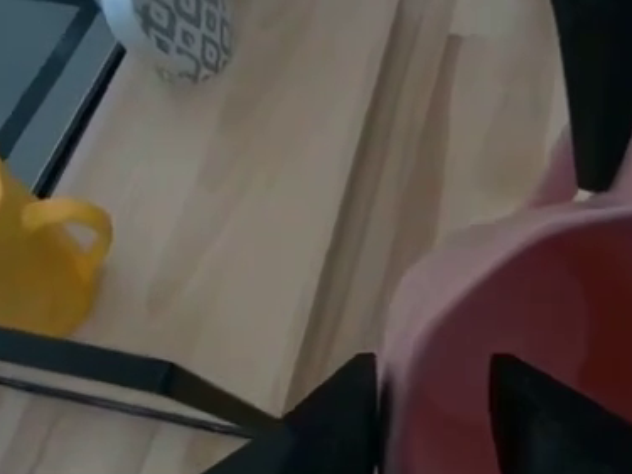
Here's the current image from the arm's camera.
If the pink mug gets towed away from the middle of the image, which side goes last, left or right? left
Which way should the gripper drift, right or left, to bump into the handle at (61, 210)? left
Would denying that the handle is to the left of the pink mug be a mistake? yes
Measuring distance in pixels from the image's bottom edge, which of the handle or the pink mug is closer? the pink mug
